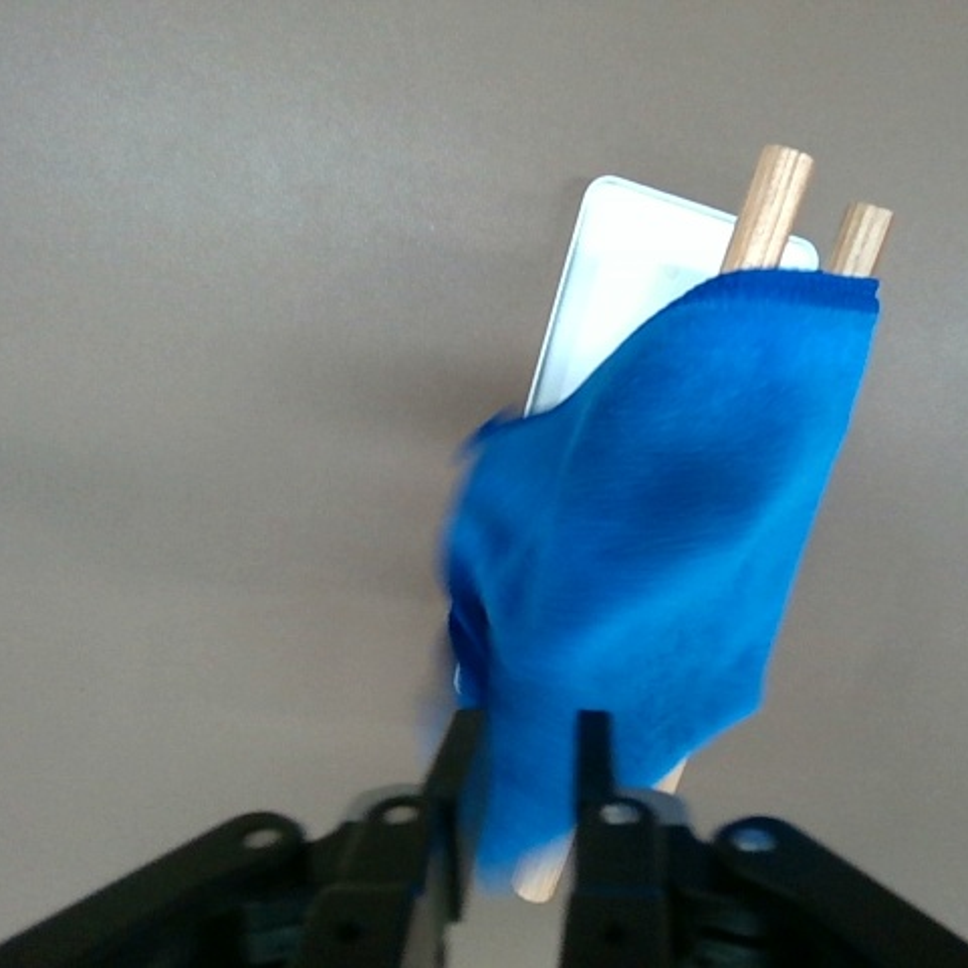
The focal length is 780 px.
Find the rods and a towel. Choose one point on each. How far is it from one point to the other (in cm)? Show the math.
Rods: pixel (773, 198), depth ~ 20.6 cm
Towel: pixel (666, 543), depth ~ 15.7 cm
Difference in the image plane ~ 9.4 cm
Depth difference = 20.6 - 15.7 = 4.9 cm
Straight-line distance = sqrt(difference in the image plane**2 + depth difference**2) = sqrt(9.4**2 + 4.9**2) = 10.6 cm
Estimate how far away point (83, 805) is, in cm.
35.7
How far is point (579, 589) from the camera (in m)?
0.155
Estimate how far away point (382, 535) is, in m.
0.347
